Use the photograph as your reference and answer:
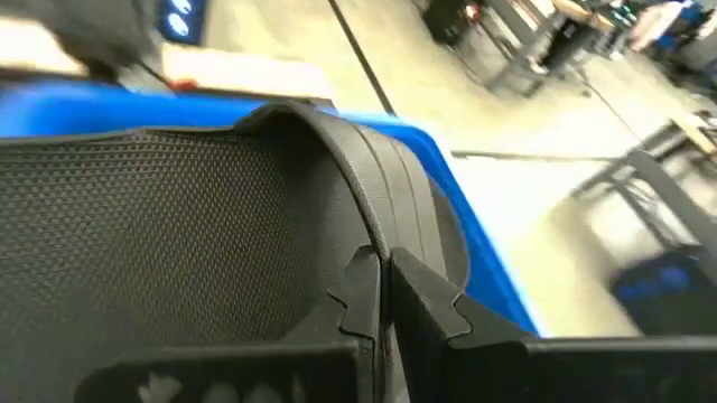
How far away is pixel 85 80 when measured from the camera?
18.88 inches

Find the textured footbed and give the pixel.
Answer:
[168,234]

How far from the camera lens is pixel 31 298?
4.74 inches

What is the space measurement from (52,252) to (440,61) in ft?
11.28

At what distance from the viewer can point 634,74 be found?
5354 millimetres

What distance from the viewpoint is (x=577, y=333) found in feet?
6.32

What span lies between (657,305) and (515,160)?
124.3 centimetres

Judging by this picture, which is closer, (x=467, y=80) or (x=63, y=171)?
(x=63, y=171)

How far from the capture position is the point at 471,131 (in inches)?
106.86

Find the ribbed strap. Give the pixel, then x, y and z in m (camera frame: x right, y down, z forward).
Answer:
(376, 242), at (0.006, 0.012, 0.100)

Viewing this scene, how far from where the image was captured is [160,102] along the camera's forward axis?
342 millimetres

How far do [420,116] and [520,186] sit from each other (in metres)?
0.85

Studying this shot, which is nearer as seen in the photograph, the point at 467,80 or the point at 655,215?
the point at 655,215

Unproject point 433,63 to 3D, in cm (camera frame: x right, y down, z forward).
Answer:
(65.5, -116.4, 312.0)

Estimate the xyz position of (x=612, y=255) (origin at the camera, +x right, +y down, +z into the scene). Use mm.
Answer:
(1785, 396, 2524)

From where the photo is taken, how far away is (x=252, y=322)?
0.476 feet

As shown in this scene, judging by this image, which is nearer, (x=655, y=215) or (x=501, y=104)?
(x=655, y=215)

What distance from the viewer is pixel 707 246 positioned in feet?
6.74

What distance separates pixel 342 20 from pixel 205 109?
112.89 inches
